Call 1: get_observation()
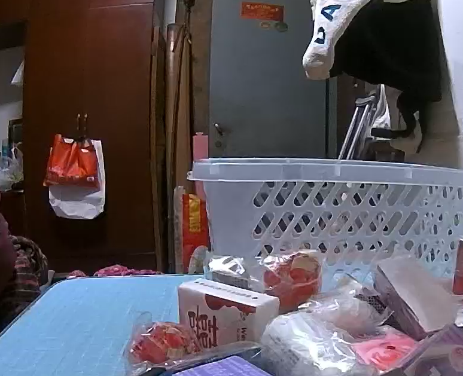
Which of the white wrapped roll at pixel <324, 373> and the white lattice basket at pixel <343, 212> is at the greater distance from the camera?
white lattice basket
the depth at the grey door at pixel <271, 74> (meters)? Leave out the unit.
2.77
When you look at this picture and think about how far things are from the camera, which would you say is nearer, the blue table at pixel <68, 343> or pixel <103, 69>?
blue table at pixel <68, 343>
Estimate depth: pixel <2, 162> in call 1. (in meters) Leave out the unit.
2.63
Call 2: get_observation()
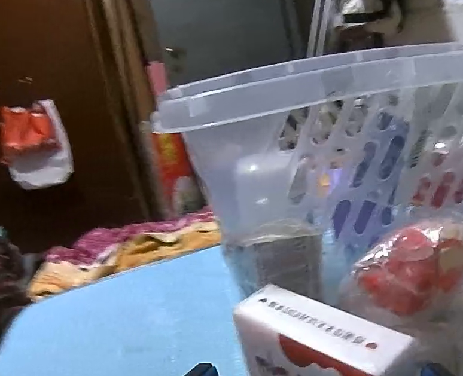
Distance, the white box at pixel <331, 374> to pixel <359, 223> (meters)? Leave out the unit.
0.12
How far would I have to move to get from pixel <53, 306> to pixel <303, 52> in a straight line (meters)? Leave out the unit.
2.50
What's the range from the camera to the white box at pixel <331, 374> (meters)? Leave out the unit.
0.12
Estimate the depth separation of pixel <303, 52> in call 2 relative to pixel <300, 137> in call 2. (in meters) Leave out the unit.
2.39
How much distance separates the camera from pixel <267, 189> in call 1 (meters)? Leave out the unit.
0.35
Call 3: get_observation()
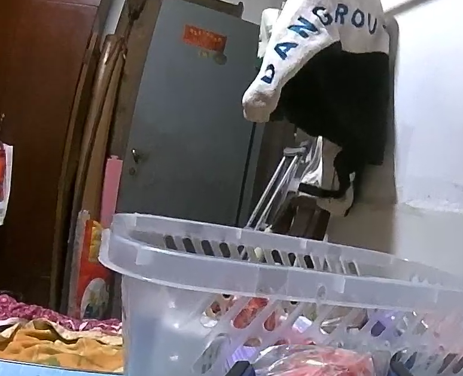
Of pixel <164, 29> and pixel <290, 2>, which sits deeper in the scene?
pixel <164, 29>
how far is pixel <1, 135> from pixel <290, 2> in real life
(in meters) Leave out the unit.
1.58
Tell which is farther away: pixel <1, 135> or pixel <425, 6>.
pixel <1, 135>
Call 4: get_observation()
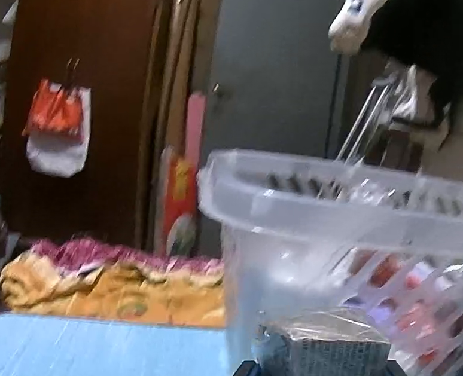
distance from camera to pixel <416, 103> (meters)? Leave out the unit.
1.27
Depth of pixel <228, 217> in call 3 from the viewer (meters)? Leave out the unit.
2.75
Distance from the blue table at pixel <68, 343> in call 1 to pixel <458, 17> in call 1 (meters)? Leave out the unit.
1.42
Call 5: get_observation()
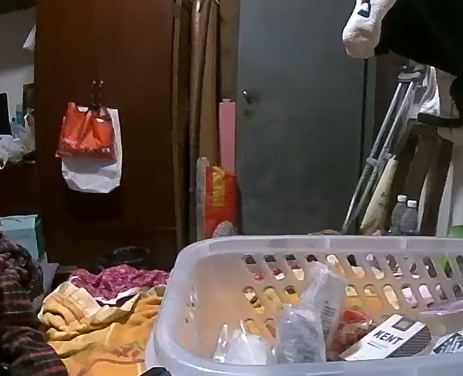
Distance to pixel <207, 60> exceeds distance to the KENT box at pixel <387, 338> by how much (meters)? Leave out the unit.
2.27
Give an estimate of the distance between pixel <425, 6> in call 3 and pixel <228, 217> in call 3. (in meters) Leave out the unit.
1.78
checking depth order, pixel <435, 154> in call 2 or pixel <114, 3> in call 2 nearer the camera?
pixel <435, 154> in call 2
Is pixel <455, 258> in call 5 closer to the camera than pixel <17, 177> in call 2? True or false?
True.
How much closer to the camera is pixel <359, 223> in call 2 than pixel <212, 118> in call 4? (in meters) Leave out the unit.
2.33
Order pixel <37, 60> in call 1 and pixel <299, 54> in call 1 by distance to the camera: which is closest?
pixel <37, 60> in call 1
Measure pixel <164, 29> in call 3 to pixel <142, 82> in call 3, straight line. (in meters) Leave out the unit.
0.36
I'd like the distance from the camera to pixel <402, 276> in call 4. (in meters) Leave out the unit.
0.17
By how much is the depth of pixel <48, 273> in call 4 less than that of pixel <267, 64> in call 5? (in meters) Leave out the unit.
1.49
